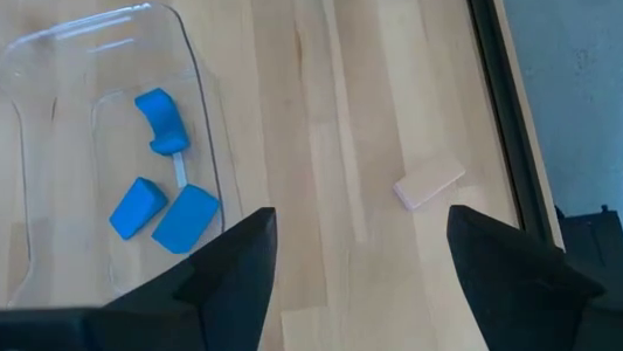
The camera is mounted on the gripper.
- Note to self: check how much farther pixel 39,117 is from the camera than pixel 452,312. Use a full sentence.
- Along the optical axis, pixel 39,117 is offset behind pixel 452,312 by 8.5 cm.
- Note to self: check how much farther pixel 525,19 is from the camera than pixel 362,16. Use a full sentence.
- Along the optical axis, pixel 525,19 is offset behind pixel 362,16 by 76.6 cm.
- Checking: how far is pixel 452,293 from my camera right now? Use a full sentence.
- The photo places pixel 452,293 at a depth of 36.2 cm.
- Guess how far pixel 449,84 is from the lens. Use a full sentence.
- From where the picture was taken, pixel 449,84 is about 39.7 cm away.
- Compute the depth of pixel 174,118 in camera coordinates. Use a full sentence.
- The distance from the camera to pixel 174,118 is 40.9 cm.
- how far pixel 452,312 from pixel 449,84
Use a full sentence.
- In the real scene, pixel 452,312 and pixel 449,84 are separated by 23.3 cm, point to point.
